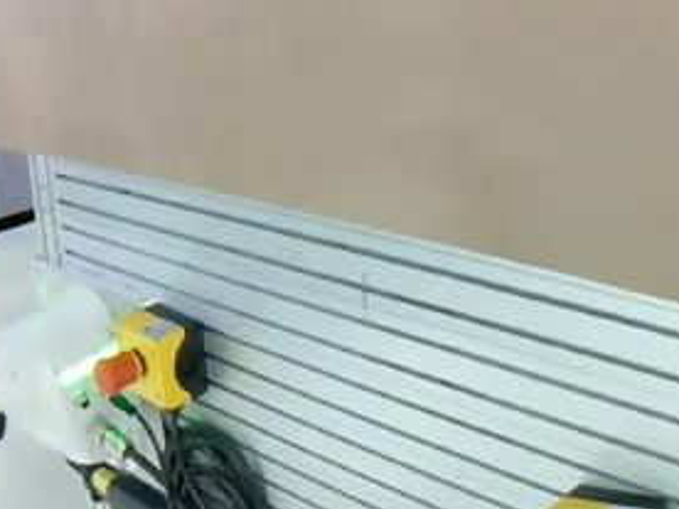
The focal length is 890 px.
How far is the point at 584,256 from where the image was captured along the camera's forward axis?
15.84 inches

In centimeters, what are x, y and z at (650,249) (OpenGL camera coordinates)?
(13.7, 0.3, -37.8)

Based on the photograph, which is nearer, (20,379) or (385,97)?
(385,97)

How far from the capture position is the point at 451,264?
2.096ft

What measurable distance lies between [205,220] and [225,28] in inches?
12.58

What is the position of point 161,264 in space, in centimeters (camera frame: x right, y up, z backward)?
(-18.2, -0.8, -89.8)

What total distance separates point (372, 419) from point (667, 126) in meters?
0.445

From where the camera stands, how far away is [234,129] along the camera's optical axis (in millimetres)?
545

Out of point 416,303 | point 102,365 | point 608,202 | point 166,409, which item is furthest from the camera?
point 166,409

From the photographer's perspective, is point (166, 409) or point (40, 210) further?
point (40, 210)

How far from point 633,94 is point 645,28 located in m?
0.030

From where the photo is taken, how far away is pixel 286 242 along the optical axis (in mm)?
755

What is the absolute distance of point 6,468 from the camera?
1.603 metres

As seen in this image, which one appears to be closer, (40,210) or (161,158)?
(161,158)

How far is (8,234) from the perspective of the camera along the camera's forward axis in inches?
50.38

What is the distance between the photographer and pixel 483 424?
25.95 inches

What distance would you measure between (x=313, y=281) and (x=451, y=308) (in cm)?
14.1

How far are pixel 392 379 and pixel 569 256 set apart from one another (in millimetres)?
328

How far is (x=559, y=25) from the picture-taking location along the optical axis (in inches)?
14.91

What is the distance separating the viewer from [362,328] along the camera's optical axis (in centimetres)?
72.0

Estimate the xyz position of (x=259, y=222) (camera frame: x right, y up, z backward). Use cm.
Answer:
(-6.9, 2.8, -77.2)

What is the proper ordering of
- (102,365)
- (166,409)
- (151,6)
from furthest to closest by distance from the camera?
(166,409)
(102,365)
(151,6)

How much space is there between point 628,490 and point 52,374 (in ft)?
1.962
